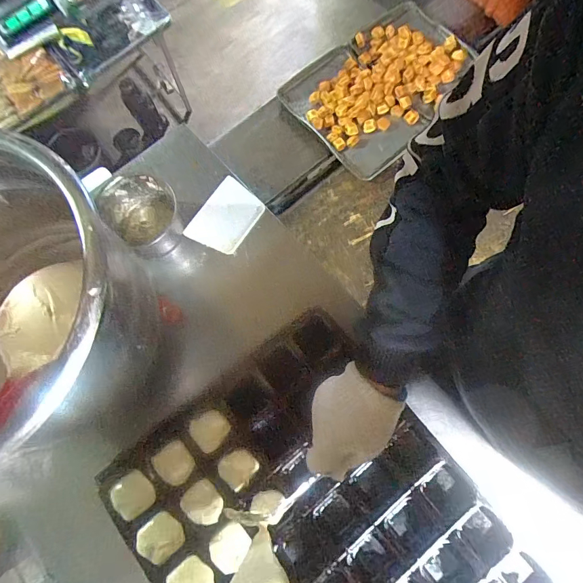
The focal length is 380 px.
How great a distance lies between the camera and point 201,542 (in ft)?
1.587

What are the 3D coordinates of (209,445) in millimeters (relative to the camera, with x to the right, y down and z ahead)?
(-110, 208, 512)

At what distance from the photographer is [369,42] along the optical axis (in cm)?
158.1

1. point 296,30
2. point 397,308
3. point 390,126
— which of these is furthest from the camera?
point 296,30

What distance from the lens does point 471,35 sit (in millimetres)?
1666

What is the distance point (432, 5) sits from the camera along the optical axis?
5.428ft

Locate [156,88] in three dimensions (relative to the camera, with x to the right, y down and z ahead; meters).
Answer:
(-0.754, -1.131, 2.115)

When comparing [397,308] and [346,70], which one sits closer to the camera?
[397,308]

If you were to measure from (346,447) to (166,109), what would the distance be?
231.7 cm

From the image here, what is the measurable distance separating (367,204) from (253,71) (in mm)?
1398

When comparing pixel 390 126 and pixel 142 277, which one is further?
pixel 390 126

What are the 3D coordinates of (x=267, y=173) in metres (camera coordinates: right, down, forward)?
(-0.093, -0.459, 1.471)

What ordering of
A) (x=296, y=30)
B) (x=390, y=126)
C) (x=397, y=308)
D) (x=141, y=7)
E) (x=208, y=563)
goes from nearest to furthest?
(x=397, y=308) < (x=208, y=563) < (x=390, y=126) < (x=141, y=7) < (x=296, y=30)

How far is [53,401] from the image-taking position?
0.308 metres

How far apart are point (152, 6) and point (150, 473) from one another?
79.15 inches

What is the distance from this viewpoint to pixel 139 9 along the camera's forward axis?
1656 millimetres

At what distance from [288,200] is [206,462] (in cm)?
110.1

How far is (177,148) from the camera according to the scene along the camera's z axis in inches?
26.93

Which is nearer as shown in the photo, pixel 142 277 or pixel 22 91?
pixel 142 277

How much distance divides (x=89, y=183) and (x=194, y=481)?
1.057m

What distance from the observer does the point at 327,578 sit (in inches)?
18.66

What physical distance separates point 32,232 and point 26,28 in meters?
1.674

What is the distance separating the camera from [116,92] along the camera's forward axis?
1876 millimetres
